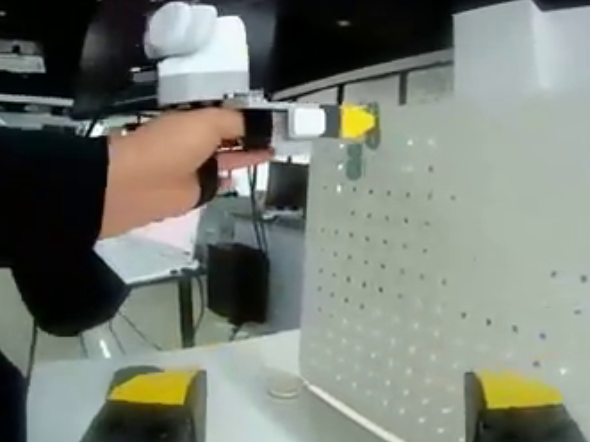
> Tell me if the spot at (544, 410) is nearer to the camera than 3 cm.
no
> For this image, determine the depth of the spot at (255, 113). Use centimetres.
25.4 cm or so.
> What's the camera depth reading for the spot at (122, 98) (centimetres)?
Looks like 72.7 cm.
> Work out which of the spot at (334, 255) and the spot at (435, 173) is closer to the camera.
Looks like the spot at (435, 173).
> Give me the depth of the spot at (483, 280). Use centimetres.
It's 28.7 cm away.
